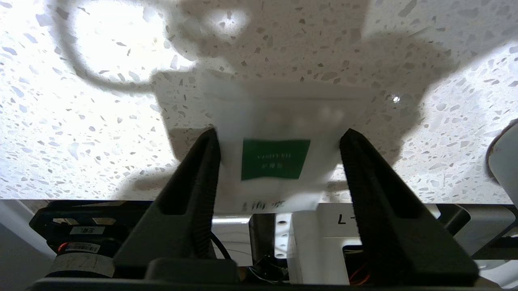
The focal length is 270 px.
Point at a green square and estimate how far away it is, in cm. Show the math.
Position in the image: (274, 159)
Opposite edges: (242, 159), (304, 160)
Apparent size = √((304 − 242)² + (160 − 159)²) = 62 px
Actual size ≈ 3.2 cm
Depth = focal length × actual size ÷ apparent size = 270 × 3.2 ÷ 62 = 13.9 cm
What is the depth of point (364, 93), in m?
0.110
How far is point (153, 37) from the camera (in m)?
0.094
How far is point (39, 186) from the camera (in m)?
0.160
